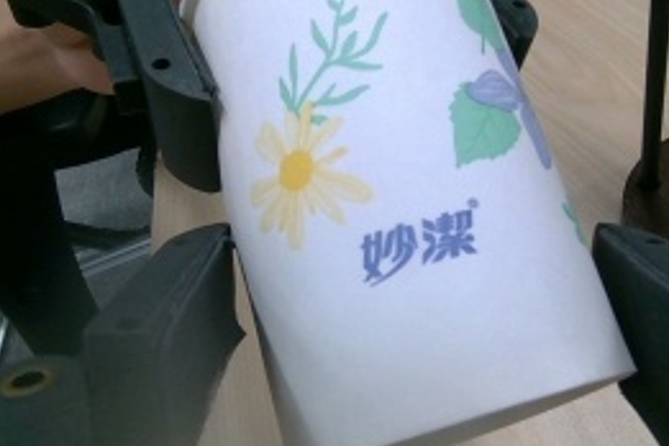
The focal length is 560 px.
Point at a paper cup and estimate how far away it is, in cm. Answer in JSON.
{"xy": [434, 313], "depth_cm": 7.0}
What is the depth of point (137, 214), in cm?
137.7
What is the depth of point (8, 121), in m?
0.331
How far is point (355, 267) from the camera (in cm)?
7.4
